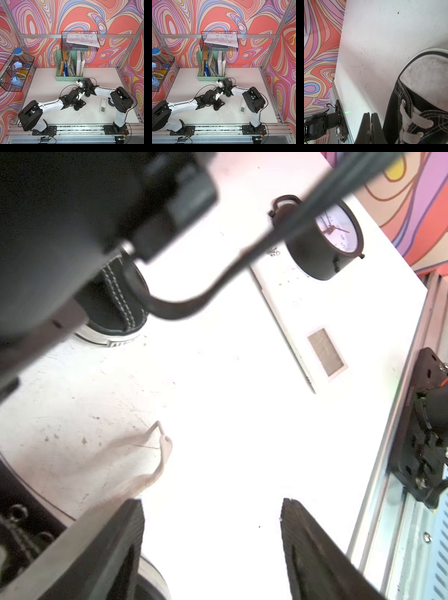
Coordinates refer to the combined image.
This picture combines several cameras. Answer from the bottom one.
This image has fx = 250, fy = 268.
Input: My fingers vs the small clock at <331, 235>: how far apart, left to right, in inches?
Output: Right: 5.2 in
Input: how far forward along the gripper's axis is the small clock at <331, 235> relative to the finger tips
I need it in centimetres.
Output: 24.1 cm
